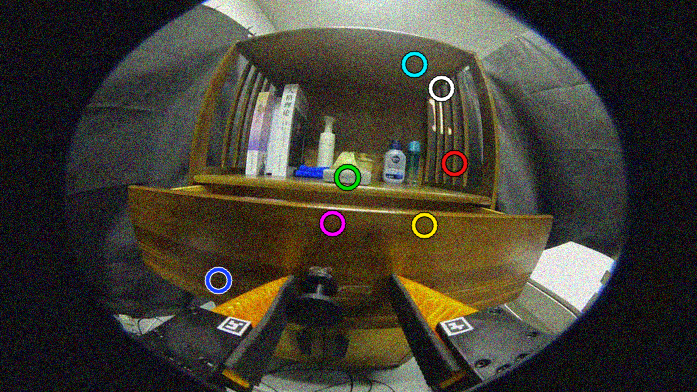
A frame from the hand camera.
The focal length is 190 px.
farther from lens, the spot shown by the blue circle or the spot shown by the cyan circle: The spot shown by the cyan circle
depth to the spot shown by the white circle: 45.1 centimeters
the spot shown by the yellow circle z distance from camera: 13.2 centimeters
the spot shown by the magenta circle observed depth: 13.1 centimeters
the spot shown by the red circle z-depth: 40.8 centimeters
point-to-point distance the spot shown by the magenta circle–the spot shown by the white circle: 58.7 centimeters
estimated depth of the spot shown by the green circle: 28.3 centimeters
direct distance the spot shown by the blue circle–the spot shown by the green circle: 22.7 centimeters
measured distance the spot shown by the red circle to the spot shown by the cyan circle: 32.8 centimeters
